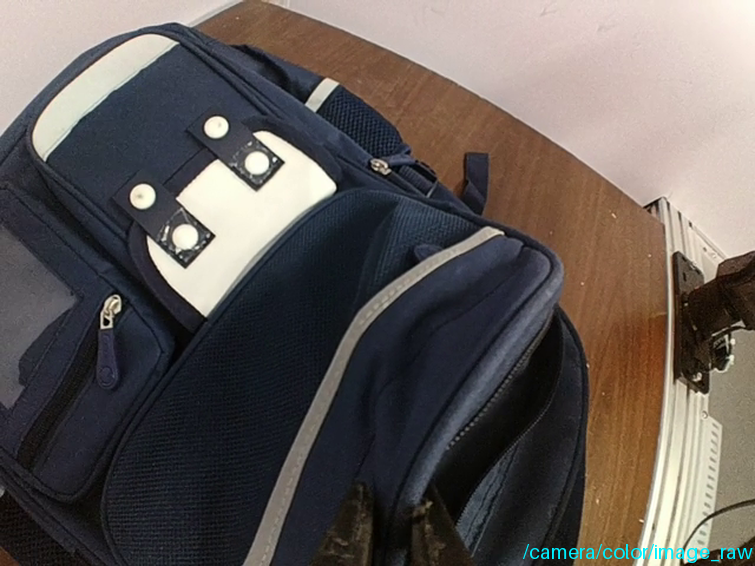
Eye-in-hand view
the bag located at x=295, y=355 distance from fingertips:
9.8 centimeters
